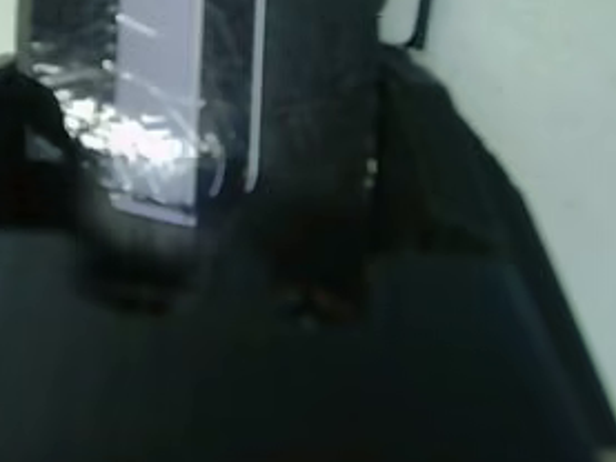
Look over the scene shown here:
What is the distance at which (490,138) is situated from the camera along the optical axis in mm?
166

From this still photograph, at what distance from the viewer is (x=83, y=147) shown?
0.089 m

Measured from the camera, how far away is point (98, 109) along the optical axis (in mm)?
88

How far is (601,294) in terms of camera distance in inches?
6.45

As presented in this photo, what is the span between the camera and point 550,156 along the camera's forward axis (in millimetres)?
169

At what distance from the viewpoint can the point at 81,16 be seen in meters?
0.087

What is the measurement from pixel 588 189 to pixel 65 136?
0.127 meters

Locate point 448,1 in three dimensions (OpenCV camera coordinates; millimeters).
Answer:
(36, -60, 173)

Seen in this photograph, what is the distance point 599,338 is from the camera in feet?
0.529

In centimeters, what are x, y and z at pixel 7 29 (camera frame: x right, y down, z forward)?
(-7.1, -4.7, 14.2)

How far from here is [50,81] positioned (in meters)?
0.089

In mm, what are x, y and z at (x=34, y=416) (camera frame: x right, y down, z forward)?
(-19, 13, 45)

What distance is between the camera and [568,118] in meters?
0.173
